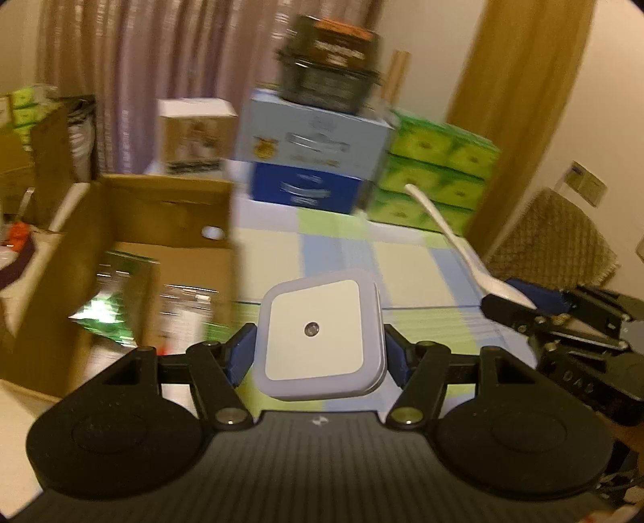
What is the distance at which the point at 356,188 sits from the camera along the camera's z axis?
62.1cm

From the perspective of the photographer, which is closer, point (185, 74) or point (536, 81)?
point (536, 81)

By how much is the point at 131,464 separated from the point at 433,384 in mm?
76

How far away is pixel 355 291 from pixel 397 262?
45.7cm

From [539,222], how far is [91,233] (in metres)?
1.208

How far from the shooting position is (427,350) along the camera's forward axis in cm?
9.5

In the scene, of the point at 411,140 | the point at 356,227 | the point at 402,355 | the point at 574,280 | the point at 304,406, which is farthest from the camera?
the point at 574,280

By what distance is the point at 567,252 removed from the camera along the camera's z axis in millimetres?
729

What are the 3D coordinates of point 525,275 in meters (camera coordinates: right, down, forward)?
(0.734, 0.068, 0.886)

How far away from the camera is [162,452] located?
4.4cm

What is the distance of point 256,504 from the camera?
3.6cm

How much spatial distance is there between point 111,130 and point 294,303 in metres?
1.640

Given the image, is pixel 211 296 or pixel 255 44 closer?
pixel 211 296

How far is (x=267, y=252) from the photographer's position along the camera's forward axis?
0.507m

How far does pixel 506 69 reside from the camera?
62.9cm

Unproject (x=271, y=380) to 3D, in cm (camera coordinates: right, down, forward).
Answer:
(-2.2, 5.7, 12.8)

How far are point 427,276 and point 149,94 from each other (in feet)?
4.978

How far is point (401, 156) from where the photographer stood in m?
0.568

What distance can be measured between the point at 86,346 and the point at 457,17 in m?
1.135

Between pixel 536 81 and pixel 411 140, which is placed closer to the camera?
pixel 411 140

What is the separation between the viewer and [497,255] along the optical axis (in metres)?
1.021

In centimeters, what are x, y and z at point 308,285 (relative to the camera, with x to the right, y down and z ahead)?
(-0.5, 1.5, 15.2)

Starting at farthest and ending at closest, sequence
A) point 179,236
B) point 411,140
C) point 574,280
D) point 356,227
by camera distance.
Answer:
point 574,280, point 356,227, point 411,140, point 179,236
